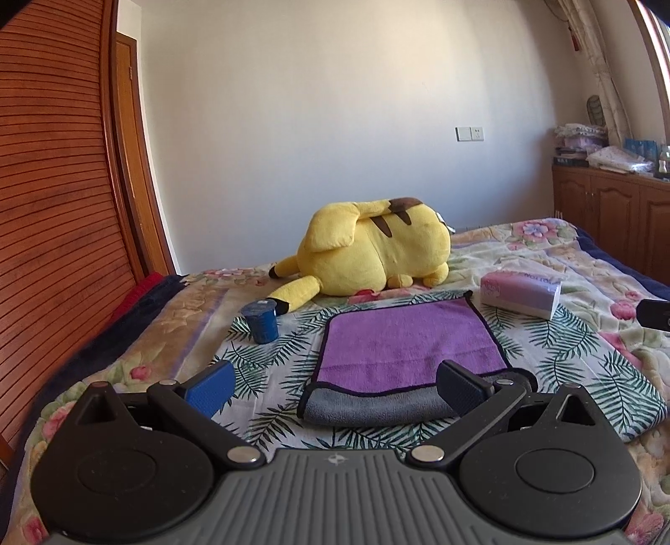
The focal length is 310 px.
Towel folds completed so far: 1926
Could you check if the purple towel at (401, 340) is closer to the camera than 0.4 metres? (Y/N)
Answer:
N
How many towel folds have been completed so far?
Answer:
1926 folds
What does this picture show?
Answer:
It shows a gripper facing a bed with a yellow plush toy, a purple towel and a few small items on it.
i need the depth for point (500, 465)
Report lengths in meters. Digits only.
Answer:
0.052
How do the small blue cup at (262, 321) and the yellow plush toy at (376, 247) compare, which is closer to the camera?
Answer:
small blue cup
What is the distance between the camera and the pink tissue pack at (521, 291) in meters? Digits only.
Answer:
0.506
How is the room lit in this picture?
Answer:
Soft daylight seems to come from the window on the right.
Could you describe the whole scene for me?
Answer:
A bed with a floral cover stands in a room with pale walls and wooden furniture. On it are a yellow plush toy, a leaf-patterned cloth with a purple towel on top, a small blue container and a pink and purple pack. A dark gripper with blue and black finger pads reaches in from the bottom.
